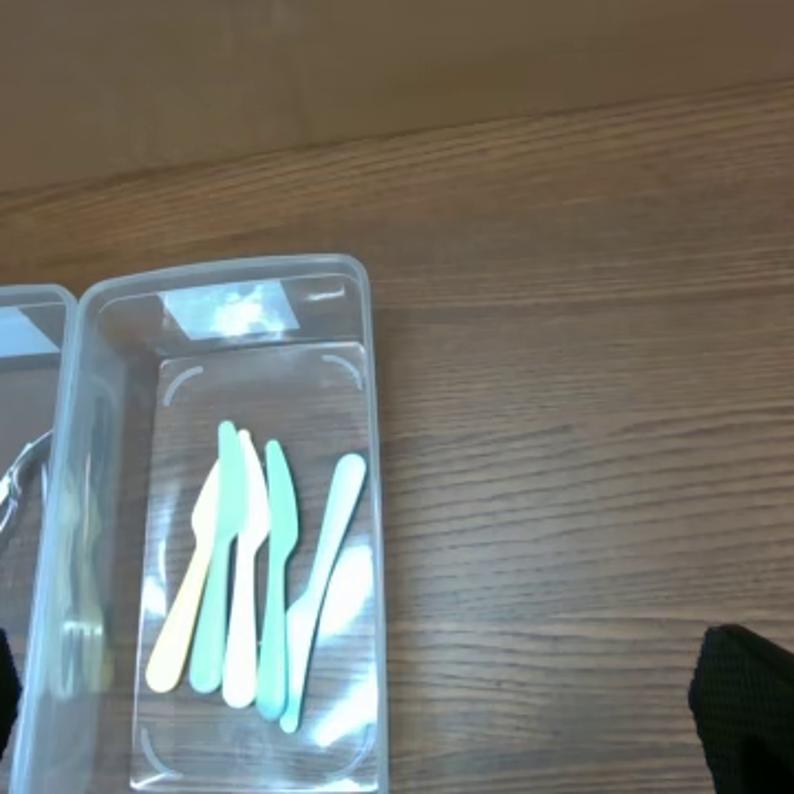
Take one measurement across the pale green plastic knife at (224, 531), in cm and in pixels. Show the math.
Physical size: about 16.8 cm
Endpoints: (205, 693), (237, 433)
Size in the image = sqrt((237 - 205)^2 + (693 - 433)^2) = 262 px
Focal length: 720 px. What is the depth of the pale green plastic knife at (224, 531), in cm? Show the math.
Distance = focal length * physical size / size in the image = 720 * 16.8 / 262 = 46.2 cm
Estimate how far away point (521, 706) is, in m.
0.42
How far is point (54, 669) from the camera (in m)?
0.39
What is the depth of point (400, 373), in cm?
50.5
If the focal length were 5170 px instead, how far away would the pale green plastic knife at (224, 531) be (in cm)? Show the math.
Distance = focal length * physical size / size in the image = 5170 * 16.8 / 262 = 331.5 cm
